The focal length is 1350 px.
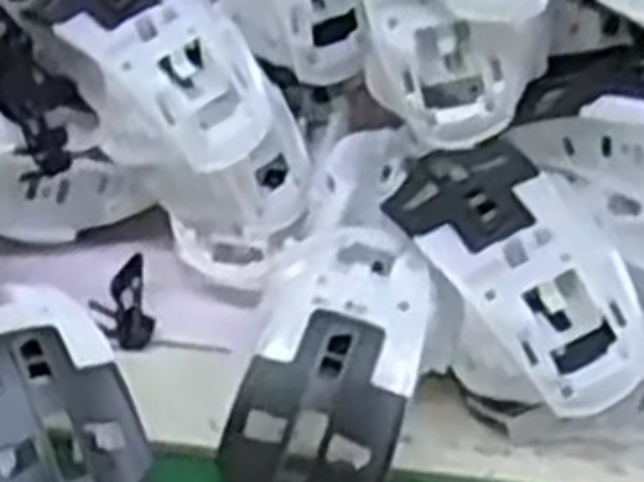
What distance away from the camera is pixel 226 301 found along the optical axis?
50.4cm

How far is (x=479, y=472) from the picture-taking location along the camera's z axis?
0.461 metres

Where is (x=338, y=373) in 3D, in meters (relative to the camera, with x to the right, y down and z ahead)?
(0.005, 0.042, 0.428)

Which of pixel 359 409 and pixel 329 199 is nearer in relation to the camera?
pixel 359 409

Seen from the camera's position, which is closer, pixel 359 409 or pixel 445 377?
pixel 359 409

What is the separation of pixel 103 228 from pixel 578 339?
7.27 inches

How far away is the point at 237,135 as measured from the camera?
491 millimetres

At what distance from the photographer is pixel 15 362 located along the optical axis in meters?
0.412

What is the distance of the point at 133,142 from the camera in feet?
1.622

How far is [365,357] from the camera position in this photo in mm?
432

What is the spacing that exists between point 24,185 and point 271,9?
0.117 metres

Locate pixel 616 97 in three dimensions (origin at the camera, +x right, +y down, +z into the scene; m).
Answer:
(0.102, -0.050, 0.482)

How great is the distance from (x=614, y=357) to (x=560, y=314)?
0.073 ft

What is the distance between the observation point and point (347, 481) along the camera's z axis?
42.8 cm

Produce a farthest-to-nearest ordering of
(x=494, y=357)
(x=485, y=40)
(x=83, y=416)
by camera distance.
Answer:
(x=485, y=40)
(x=494, y=357)
(x=83, y=416)

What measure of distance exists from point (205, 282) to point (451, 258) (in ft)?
0.333

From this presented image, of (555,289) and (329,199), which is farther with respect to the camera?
(329,199)

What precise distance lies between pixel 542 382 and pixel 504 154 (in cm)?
8.9

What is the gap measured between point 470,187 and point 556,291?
1.83 inches

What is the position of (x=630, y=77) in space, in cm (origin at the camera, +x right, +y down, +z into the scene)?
(10.9, -5.8, 49.1)

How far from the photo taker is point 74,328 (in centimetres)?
43.2

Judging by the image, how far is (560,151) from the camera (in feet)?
1.660

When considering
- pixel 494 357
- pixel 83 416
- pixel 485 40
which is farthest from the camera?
pixel 485 40
